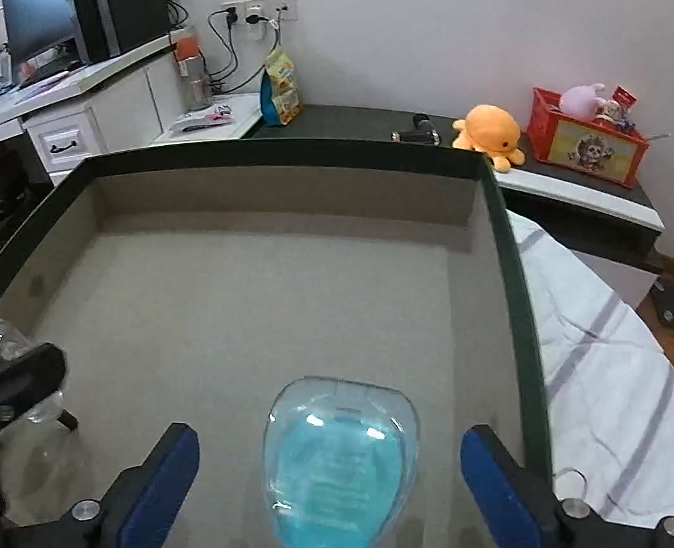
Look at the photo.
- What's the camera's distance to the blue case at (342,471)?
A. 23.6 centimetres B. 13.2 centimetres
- B.
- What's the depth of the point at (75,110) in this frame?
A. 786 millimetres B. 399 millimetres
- A.
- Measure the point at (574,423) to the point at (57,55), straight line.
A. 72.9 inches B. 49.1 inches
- A.
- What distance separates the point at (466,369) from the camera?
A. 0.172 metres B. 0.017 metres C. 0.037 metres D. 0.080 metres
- A.
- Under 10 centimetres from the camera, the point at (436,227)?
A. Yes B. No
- B.
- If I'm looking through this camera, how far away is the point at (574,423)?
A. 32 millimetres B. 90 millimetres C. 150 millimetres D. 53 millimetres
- C.
